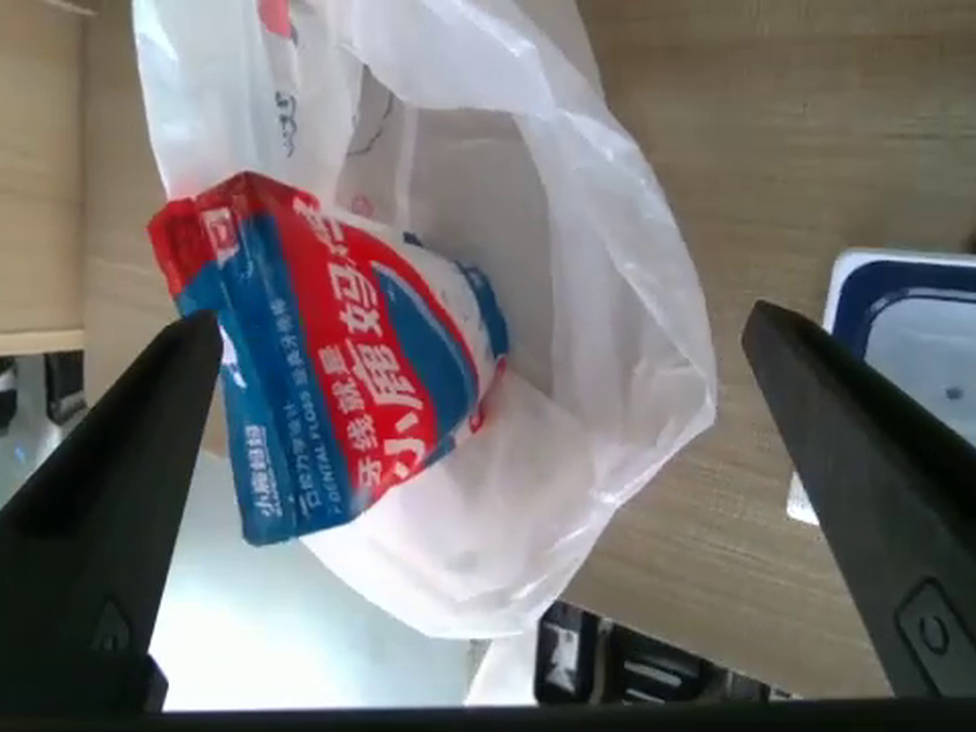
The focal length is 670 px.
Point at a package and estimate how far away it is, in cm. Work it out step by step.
Pixel: (348, 407)
Endpoints: (298, 188), (393, 486)
Apparent span = √((393 − 298)² + (486 − 188)²) = 313 px
Real span ≈ 13.5 cm
Distance = focal length × real span / apparent span = 670 × 13.5 / 313 = 28.9 cm
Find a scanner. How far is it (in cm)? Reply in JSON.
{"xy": [956, 407], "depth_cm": 20.9}
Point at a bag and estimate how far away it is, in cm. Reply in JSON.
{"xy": [613, 242], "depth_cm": 28.0}
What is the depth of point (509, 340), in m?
0.356
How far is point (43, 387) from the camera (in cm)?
164.5
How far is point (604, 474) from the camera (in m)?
0.282
